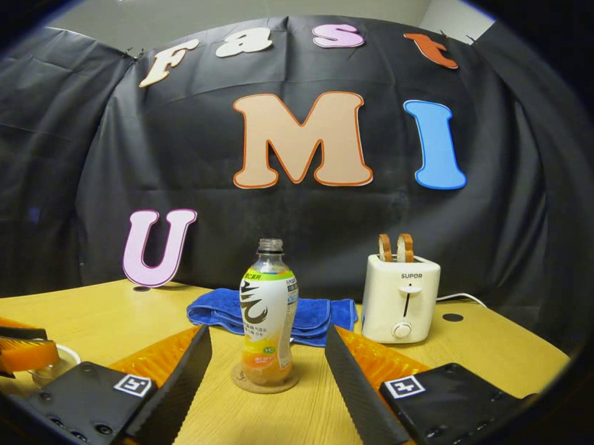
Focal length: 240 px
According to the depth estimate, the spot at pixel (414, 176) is fifty centimetres from the camera.
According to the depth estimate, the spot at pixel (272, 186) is fifty-eight centimetres from the camera.
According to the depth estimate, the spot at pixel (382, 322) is thirty-two centimetres from the camera.
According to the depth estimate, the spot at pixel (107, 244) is sixty-seven centimetres from the camera.
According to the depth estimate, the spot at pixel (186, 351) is nine centimetres from the camera.
